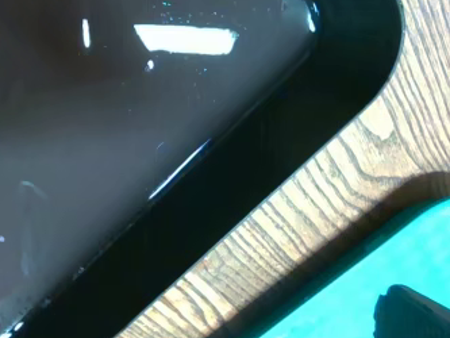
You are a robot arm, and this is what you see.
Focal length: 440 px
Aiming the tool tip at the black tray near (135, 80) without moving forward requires 1.0 centimeters left and 2.4 centimeters up.
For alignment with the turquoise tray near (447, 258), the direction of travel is right.
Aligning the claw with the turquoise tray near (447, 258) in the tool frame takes 18.2 centimeters right and 11.3 centimeters down.
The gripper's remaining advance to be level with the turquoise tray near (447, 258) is 14.8 centimeters.
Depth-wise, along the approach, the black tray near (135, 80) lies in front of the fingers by 8.5 centimeters.
